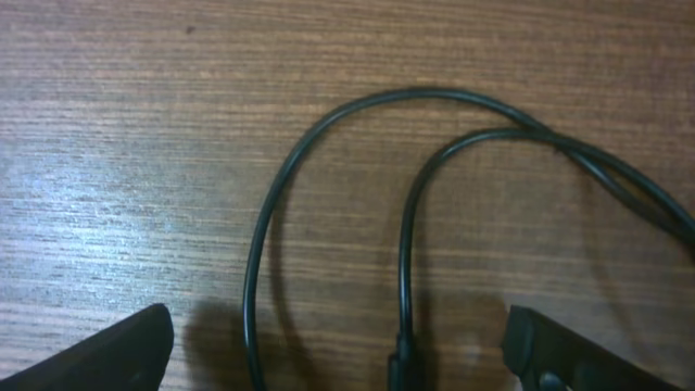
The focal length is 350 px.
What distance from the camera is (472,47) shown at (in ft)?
0.387

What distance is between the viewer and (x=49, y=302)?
10.6 centimetres

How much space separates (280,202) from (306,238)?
1.4 centimetres

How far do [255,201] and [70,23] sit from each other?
0.316 ft

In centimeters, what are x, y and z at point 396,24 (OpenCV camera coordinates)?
(1.8, -5.8, 12.1)

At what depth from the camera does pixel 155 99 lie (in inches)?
4.64

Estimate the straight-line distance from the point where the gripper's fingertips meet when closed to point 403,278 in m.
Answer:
0.021

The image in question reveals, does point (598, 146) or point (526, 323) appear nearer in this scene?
point (526, 323)

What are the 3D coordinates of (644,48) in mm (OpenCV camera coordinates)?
(100, -49, 116)

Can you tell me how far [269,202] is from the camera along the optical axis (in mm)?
107

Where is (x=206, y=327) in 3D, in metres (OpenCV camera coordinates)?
(-0.040, 0.039, 0.103)

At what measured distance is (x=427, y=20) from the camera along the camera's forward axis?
120 millimetres

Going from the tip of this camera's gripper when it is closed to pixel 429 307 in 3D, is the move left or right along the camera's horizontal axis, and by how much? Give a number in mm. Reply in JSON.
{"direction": "right", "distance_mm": 25}

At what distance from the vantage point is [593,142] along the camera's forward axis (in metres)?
0.110

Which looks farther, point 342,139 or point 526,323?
point 342,139

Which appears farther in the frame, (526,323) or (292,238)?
(292,238)

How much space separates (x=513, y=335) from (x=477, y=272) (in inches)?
0.74

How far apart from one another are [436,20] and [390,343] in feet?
0.348

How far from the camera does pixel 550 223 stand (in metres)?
0.105

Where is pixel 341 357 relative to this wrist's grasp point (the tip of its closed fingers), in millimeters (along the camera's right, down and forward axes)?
(-1, 12, 5)

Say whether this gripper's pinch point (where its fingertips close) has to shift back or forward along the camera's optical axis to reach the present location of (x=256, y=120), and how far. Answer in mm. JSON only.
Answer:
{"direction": "forward", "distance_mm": 20}

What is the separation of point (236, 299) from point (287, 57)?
0.263 feet

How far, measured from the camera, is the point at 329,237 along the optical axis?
107mm

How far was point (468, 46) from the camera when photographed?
118 mm

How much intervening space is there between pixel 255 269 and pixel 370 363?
42 millimetres
